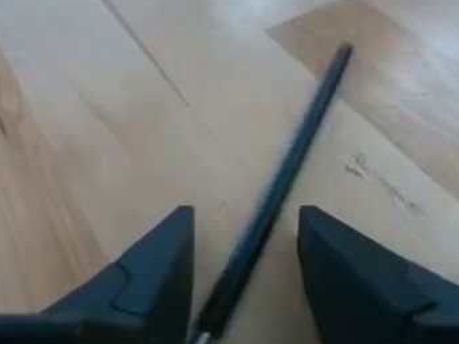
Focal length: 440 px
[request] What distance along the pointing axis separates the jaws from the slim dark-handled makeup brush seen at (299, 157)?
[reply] About 23 millimetres
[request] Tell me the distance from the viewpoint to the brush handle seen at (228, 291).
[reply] About 105 millimetres
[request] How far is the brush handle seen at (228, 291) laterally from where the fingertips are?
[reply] Left: 6 millimetres
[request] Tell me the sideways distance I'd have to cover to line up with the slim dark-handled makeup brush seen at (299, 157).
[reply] Right: 16 millimetres
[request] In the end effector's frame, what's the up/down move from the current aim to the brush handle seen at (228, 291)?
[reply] Down: 12 millimetres
